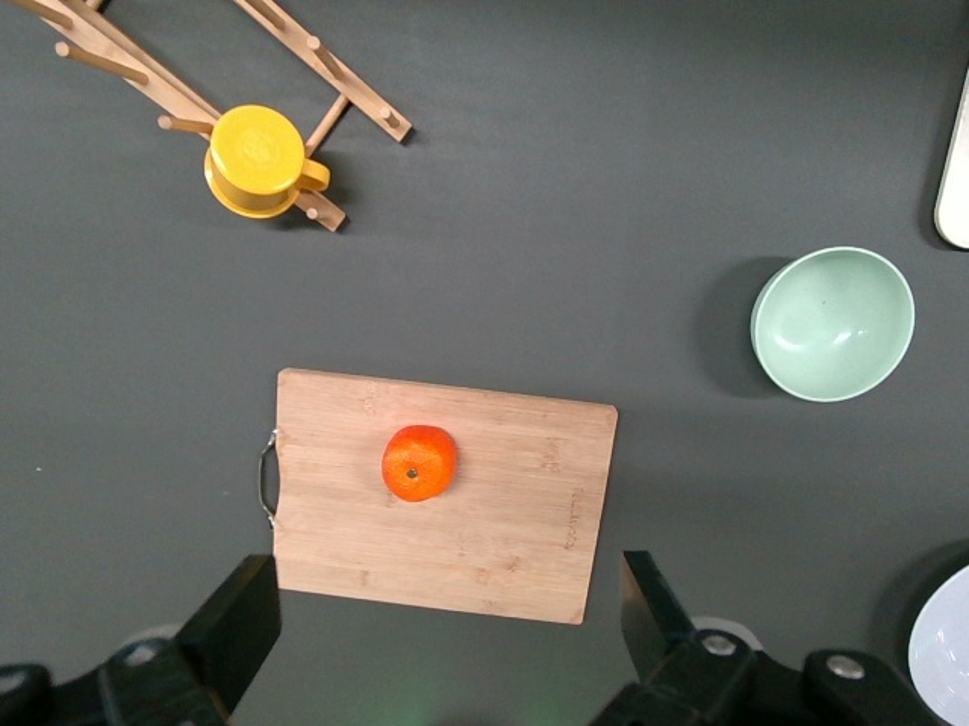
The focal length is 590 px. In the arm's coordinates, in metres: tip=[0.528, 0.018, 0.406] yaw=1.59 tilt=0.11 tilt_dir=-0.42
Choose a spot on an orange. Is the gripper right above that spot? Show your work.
Orange: pixel (418, 465)
Where the gripper would land: (498, 353)
Gap right in the image ≈ -0.071 m
Gap up in the image ≈ -0.090 m
Image right, in the arm's axes = (cos(yaw), sin(yaw)) = (cos(1.59), sin(1.59)) = (-0.019, 1.000)
Image up, in the arm's axes = (-sin(yaw), cos(yaw)) = (-1.000, -0.019)
Move = gap right * image right + gap up * image up = -0.071 * (-0.019, 1.000) + (-0.090) * (-1.000, -0.019) = (0.091, -0.069) m
Goal = tip + move = (0.528, 0.018) + (0.091, -0.069) = (0.619, -0.051) m
Distance to move = sqrt(0.091^2 + (-0.069)^2) = 0.114 m
Lined up (within 0.02 m)? 0.114 >= 0.02, so no
